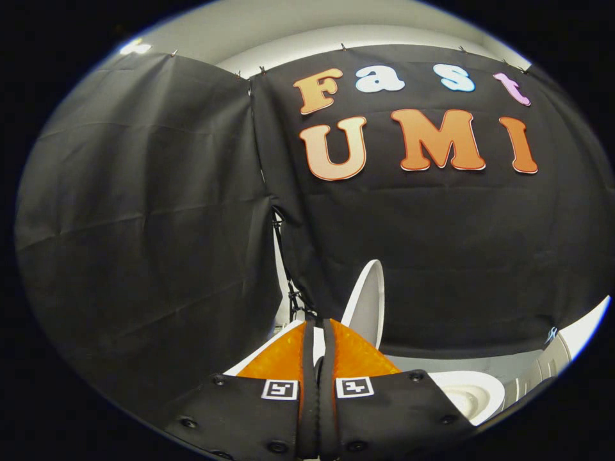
Operator: Let me check the distance from the black booth wall at <146, 205> to the point at <413, 219>. (Unit: inches)
Robot: 45.4 inches.
Operator: If I'm looking through this camera, how far away is the black booth wall at <146, 205> (inches)?
Robot: 23.9 inches.
Operator: Is the point at <413, 219> less than 20 inches away from where the picture was taken?
Robot: No.
Operator: Which has the lower depth value, the point at <289, 271> or the point at <197, 315>?
Robot: The point at <197, 315>.
Operator: Looking at this photo, what's the depth of the point at <214, 127> (inches)?
Robot: 36.2 inches.
Operator: How far does the point at <269, 163> lie from the point of view of this shot (inches)?
Robot: 49.3 inches.
Operator: Measure how far the point at <147, 223> and the point at <214, 127> are from each other. (Unit: inches)
Robot: 26.6 inches.
Operator: Say the depth of the point at <317, 305>. (Unit: inches)
Robot: 58.9 inches.
